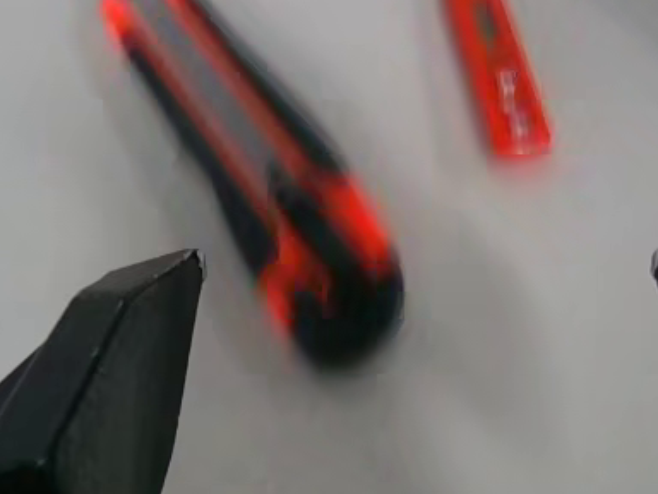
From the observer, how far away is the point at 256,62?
19.3 centimetres

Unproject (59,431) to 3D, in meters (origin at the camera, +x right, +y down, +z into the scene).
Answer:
(-0.024, 0.017, 0.063)

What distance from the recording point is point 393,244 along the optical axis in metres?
0.18

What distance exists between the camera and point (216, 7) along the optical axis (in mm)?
198

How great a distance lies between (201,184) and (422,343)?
0.236 feet

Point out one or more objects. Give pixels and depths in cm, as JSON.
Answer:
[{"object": "knife", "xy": [249, 160], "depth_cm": 18.0}]

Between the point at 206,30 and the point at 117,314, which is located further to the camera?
the point at 206,30

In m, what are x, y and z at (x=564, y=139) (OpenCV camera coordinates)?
(0.067, -0.031, 0.189)

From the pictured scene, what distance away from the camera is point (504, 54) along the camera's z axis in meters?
0.20

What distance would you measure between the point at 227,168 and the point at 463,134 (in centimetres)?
6.6

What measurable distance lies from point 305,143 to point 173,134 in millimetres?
37

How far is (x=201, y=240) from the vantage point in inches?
7.05

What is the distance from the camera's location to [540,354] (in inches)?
6.59

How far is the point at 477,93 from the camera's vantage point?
193 millimetres

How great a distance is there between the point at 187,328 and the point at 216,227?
8.3cm

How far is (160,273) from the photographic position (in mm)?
88

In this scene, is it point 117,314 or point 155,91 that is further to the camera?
point 155,91
